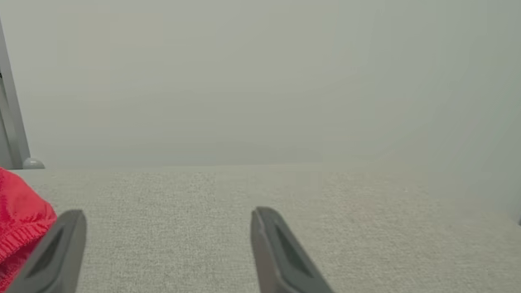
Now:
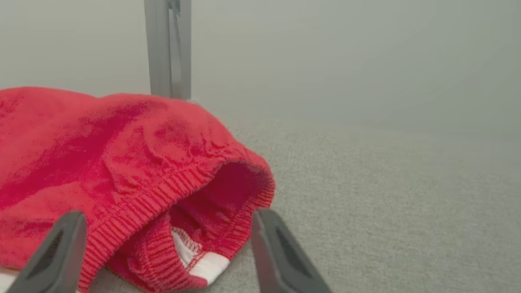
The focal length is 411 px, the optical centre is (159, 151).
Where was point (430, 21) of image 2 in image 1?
[213, 64]
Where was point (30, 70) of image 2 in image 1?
out of view
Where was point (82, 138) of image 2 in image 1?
out of view
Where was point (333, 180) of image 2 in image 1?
[110, 215]
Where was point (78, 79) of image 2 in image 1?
out of view
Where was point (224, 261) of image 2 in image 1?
out of view
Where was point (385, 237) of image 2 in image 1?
[139, 256]
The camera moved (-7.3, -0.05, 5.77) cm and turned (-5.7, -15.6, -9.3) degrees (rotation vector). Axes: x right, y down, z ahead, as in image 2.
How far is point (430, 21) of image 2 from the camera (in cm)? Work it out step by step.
In image 1: (213, 64)
Lens distortion: too large to triangulate
Estimated depth ≈ 52.4 cm
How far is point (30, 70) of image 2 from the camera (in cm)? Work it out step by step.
In image 1: out of view, so can't triangulate
Estimated depth ≈ 77.0 cm
